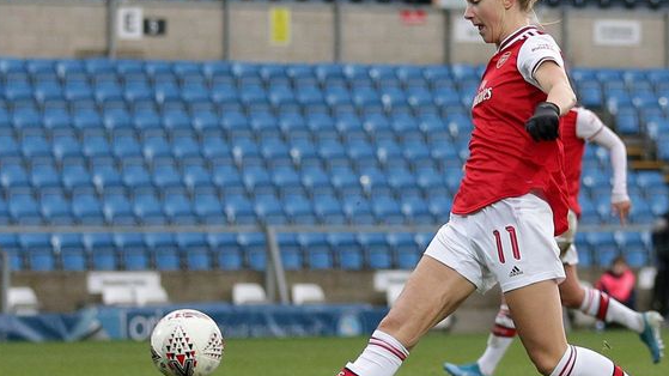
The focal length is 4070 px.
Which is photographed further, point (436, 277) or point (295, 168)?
point (295, 168)

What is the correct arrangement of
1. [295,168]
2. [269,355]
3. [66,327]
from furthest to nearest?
[295,168] → [66,327] → [269,355]

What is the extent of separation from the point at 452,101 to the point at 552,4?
23.8 feet

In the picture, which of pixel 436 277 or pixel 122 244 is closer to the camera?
pixel 436 277

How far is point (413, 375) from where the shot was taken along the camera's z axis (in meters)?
32.4

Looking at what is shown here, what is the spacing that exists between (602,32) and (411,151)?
35.8 ft

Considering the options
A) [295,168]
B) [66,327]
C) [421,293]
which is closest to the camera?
[421,293]

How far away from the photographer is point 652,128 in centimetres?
6417

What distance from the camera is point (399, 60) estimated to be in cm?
6710

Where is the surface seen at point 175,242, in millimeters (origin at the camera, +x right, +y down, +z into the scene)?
(-2015, 689, 51607)

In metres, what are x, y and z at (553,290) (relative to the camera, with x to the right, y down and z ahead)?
(0.87, 0.41, 16.19)

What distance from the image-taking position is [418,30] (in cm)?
6760

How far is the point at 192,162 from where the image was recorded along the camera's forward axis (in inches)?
2206

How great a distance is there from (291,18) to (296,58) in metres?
0.66

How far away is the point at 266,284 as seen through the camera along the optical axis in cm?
4972

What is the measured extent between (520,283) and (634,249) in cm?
3954

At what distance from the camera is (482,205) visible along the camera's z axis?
53.1 ft

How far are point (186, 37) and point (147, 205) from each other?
1193 cm

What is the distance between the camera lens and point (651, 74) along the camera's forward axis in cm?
6829

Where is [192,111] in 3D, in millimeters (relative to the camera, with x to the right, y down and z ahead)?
(-2082, -1111, 59566)

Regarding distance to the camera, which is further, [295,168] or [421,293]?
[295,168]

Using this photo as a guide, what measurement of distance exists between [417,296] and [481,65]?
51608 mm

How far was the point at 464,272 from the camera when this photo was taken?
53.5ft
